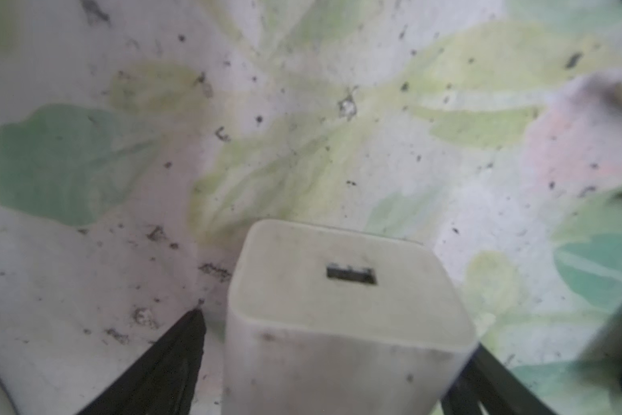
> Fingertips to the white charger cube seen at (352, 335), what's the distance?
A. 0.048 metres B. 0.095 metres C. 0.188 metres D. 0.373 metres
A.
